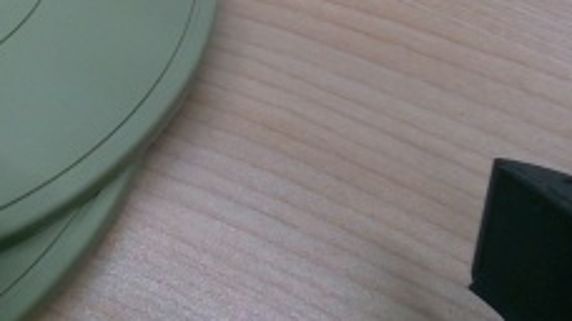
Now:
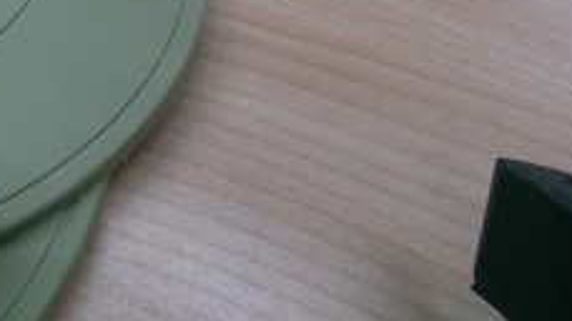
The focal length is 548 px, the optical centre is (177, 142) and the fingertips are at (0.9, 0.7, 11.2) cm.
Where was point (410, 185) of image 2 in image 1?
[437, 141]
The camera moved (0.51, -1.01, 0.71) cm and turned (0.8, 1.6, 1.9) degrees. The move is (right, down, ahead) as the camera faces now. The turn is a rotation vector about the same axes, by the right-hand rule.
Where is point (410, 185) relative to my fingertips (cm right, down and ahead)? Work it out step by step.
In image 1: (437, 141)
Lens distortion: small
With the camera's turn undone = (437, 141) rotated by (-0.8, -1.6, -1.9) degrees = (418, 140)
Parallax in y = 140 - 185 = -45 px
Pixels from centre = 140 - 142 = -2 px
Depth = (focal length × move down - pixels from centre × move ahead) / parallax = (548 × (-1.01) - (-2) × 0.71) / (-45) = (-553.48 - (-1.42)) / (-45) = -552.06 / (-45) = 12.3 cm
Right of the camera = (x - centre x) × depth / focal length = (410 - 177) × 12.3 / 548 = 5.2 cm
Down from the camera = (y - centre y) × depth / focal length = (185 - 142) × 12.3 / 548 = 1.0 cm
Offset = (right, down, depth) - fingertips = (5.2, 1.0, 12.3) - (0.9, 0.7, 11.2) = (4.3, 0.3, 1.1) cm
Between the fingers? maybe
